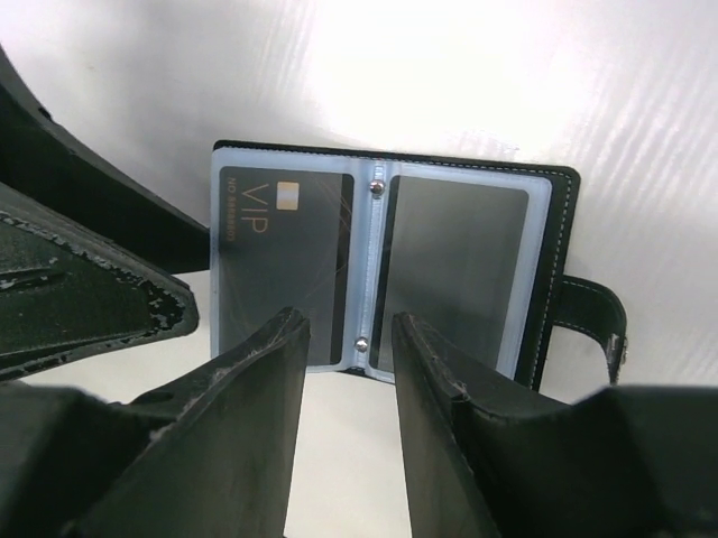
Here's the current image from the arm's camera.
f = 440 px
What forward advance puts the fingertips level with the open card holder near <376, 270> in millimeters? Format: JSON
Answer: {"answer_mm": 38}
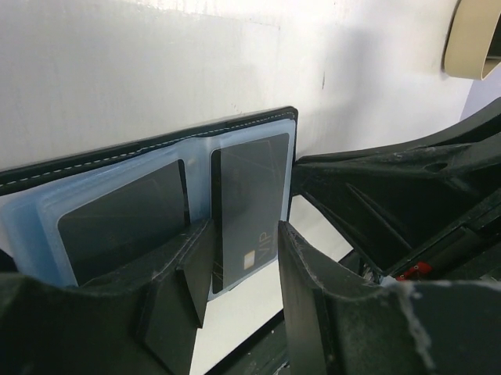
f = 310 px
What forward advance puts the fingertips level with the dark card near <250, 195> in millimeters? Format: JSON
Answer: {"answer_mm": 20}
